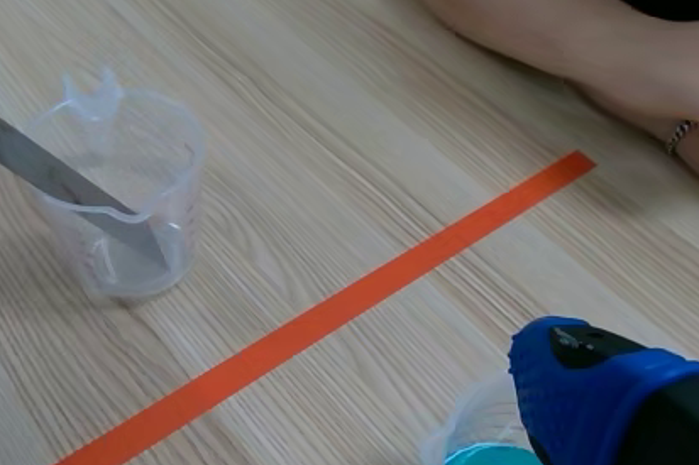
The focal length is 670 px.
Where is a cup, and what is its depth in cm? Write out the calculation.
Position in the image: (132, 141)
Endpoints: (105, 69), (138, 299)
Size in the image = √((138 − 105)² + (299 − 69)²) = 232 px
Real size ≈ 13.2 cm
Depth = focal length × real size ÷ size in the image = 670 × 13.2 ÷ 232 = 38.1 cm
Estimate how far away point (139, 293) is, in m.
0.38
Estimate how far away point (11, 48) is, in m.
0.52
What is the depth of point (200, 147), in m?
0.35
